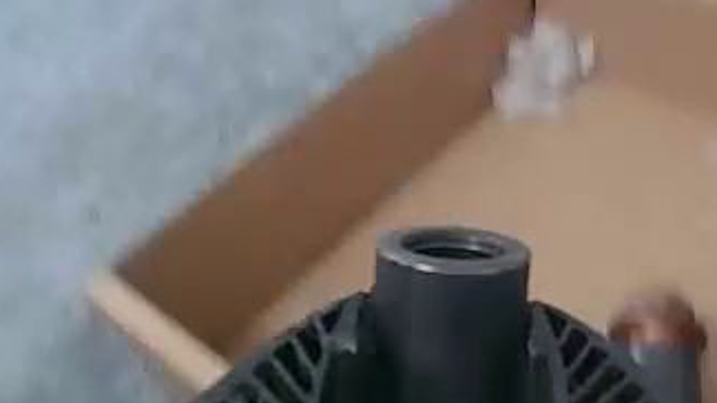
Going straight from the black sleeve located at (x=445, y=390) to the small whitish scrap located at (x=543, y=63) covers 7.1 in.
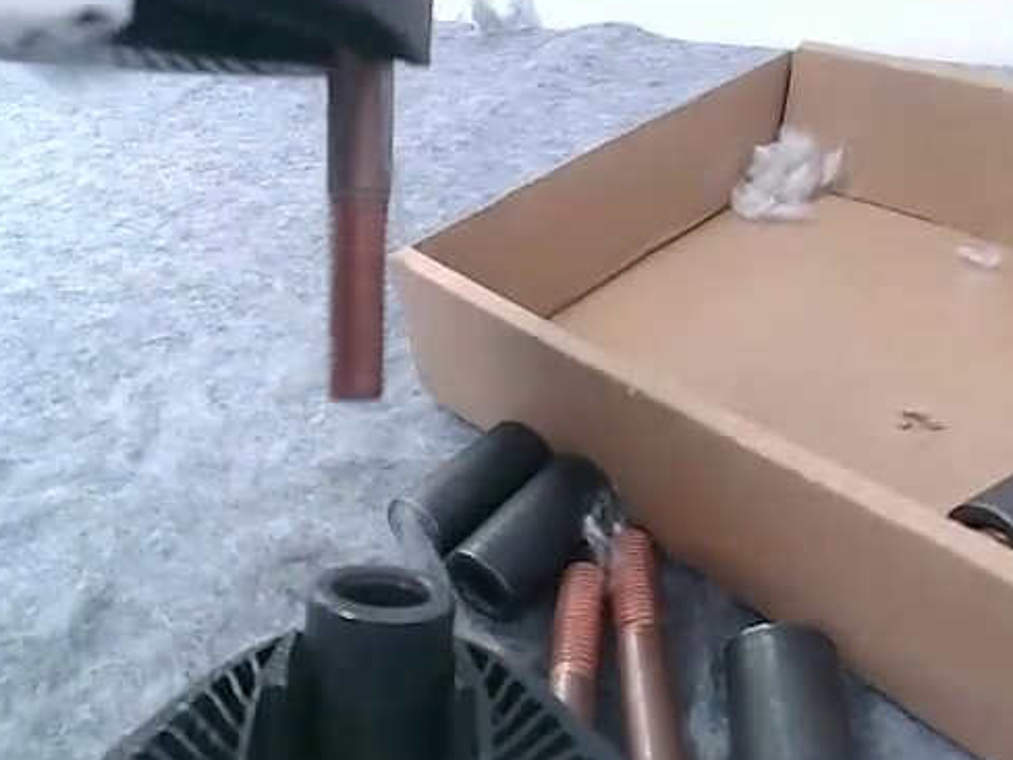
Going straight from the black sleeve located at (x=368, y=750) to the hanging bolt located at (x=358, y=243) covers 2.7 in.
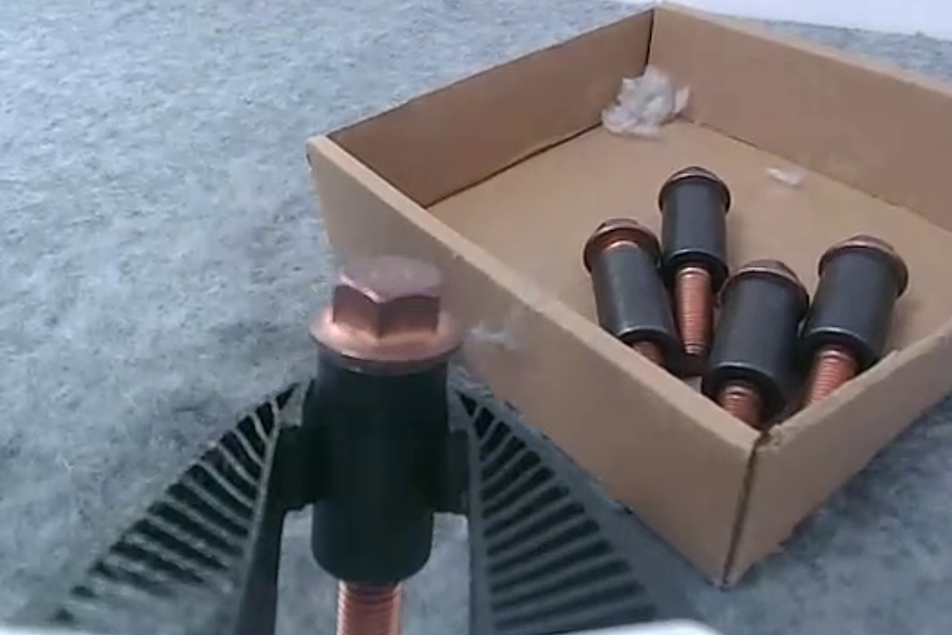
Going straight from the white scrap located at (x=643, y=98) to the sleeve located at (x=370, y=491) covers 9.0 in.
